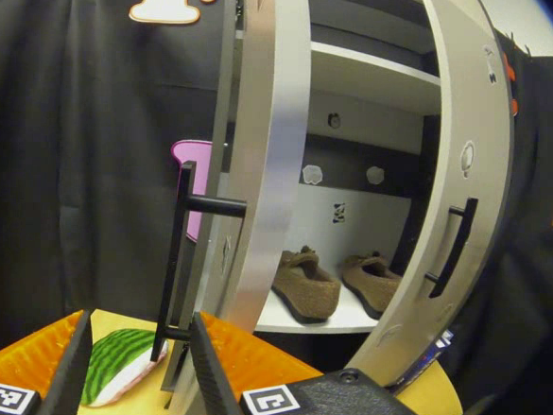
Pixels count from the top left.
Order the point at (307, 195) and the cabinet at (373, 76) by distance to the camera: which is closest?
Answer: the cabinet at (373, 76)
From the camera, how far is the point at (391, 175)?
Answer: 62.7 cm
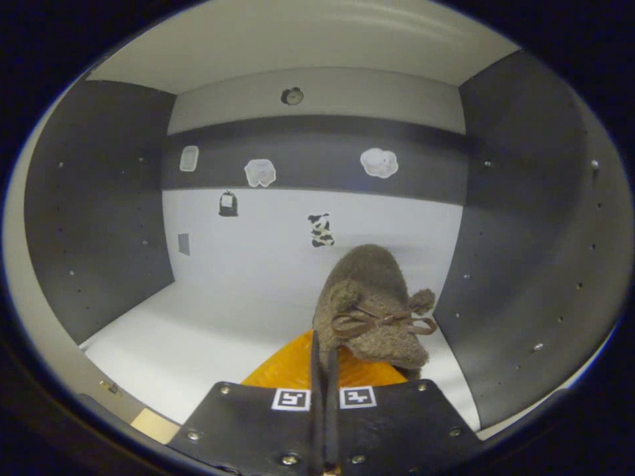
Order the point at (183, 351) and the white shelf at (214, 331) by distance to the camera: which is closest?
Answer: the point at (183, 351)
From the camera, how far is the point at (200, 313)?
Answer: 27.5 cm
